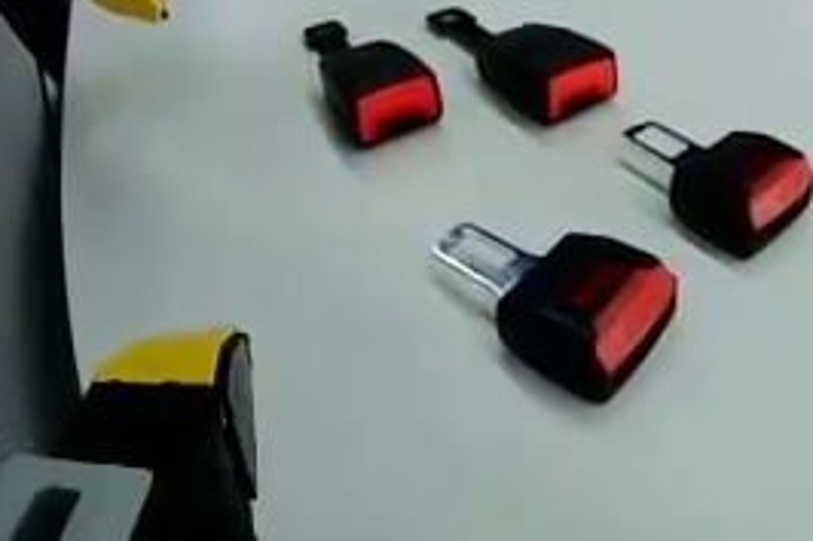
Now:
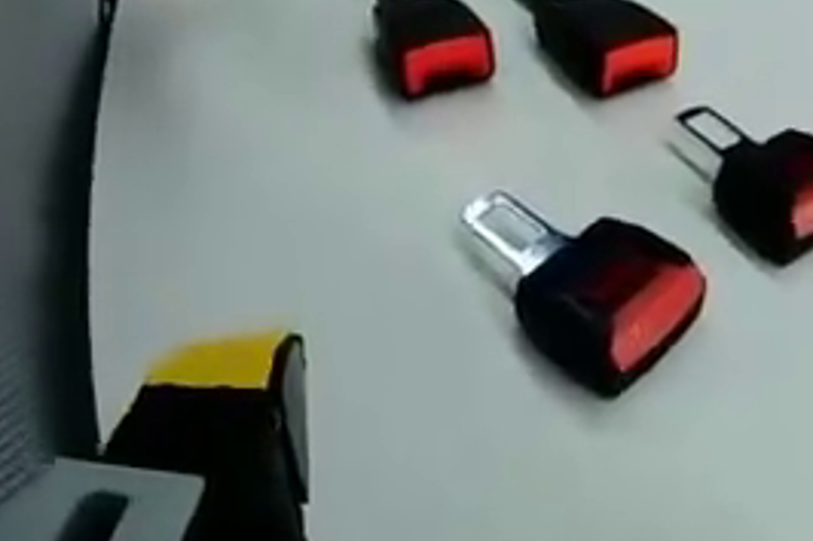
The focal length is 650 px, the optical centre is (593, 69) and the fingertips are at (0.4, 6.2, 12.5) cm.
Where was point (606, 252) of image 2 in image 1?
[578, 264]
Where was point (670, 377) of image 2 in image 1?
[653, 376]
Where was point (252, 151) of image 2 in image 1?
[216, 212]
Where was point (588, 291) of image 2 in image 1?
[566, 302]
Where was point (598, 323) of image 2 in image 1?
[581, 331]
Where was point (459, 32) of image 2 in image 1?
[405, 77]
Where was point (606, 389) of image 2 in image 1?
[596, 395]
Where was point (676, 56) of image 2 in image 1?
[617, 77]
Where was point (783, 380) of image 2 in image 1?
[764, 366]
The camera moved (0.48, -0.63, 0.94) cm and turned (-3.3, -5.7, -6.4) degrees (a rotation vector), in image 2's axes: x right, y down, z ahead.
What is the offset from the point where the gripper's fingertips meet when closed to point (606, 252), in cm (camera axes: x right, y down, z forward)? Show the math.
Match in image 1: (578, 264)
Lens distortion: small
Corrected for the turn = (578, 264) rotated by (3.3, 5.7, 6.4) degrees = (623, 225)
Shift in y = 225 - 252 = -27 px
Pixels from centre = 225 - 69 = 156 px
Depth = (focal length * move down - pixels from centre * move ahead) / shift = (650 * (-0.63) - 156 * 0.94) / (-27) = (-409.5 - 146.64) / (-27) = -556.14 / (-27) = 20.6 cm
Right of the camera = (x - centre x) * depth / focal length = (606 - 593) * 20.6 / 650 = 0.4 cm
Down from the camera = (y - centre y) * depth / focal length = (252 - 69) * 20.6 / 650 = 5.8 cm
Offset = (right, down, depth) - fingertips = (0.4, 5.8, 20.6) - (0.4, 6.2, 12.5) = (0.0, -0.4, 8.1) cm
If I closed now, would that point be between the fingertips? no
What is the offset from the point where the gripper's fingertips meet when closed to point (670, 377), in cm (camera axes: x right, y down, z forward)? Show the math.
Match in image 1: (653, 376)
Lens distortion: significant, but it mostly cancels in the depth
Corrected for the turn = (653, 376) rotated by (3.3, 5.7, 6.4) degrees = (684, 343)
Shift in y = 343 - 377 = -34 px
Pixels from centre = 343 - 69 = 274 px
Depth = (focal length * move down - pixels from centre * move ahead) / shift = (650 * (-0.63) - 274 * 0.94) / (-34) = (-409.5 - 257.56) / (-34) = -667.06 / (-34) = 19.6 cm
Right of the camera: about 2.5 cm
Down from the camera: about 10.1 cm
Offset = (right, down, depth) - fingertips = (2.5, 10.1, 19.6) - (0.4, 6.2, 12.5) = (2.1, 3.9, 7.1) cm
If I closed now, would that point be between the fingertips? no
